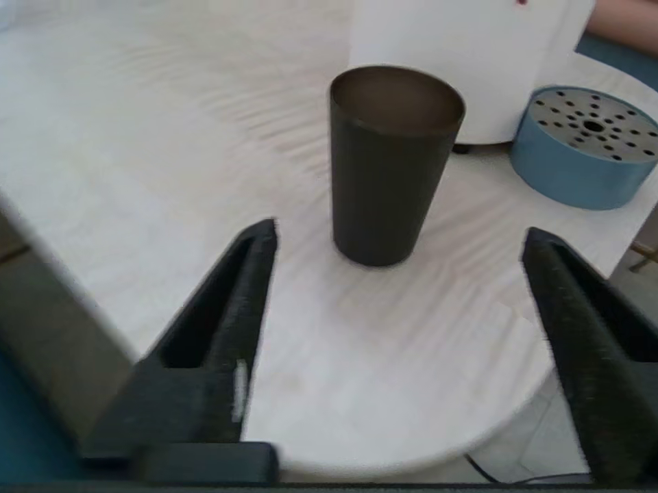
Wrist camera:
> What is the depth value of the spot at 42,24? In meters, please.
Close to 0.63 m.
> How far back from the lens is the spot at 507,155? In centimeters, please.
It's roughly 45 cm from the lens.
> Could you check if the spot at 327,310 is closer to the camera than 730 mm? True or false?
True.
